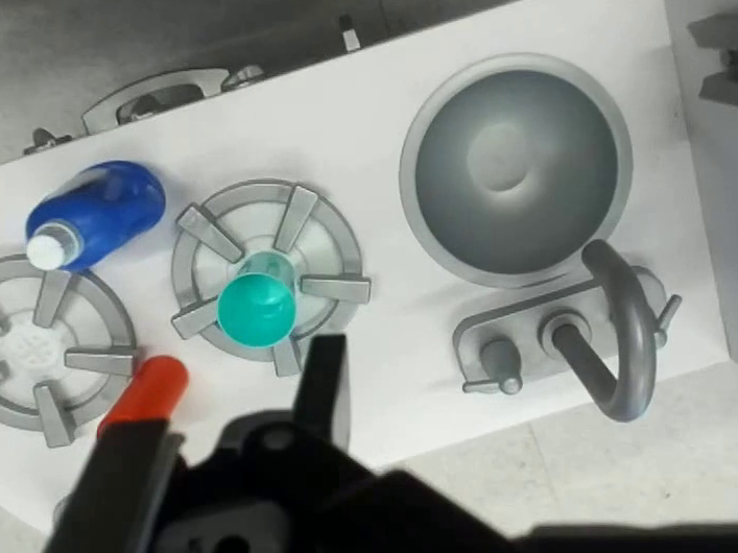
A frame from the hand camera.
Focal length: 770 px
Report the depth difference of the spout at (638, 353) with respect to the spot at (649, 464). about -69.9 cm
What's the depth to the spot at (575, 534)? about 9.5 cm
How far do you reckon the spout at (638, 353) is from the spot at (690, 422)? about 77.4 cm
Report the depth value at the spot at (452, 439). about 58.2 cm
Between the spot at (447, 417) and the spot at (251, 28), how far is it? about 63.4 cm
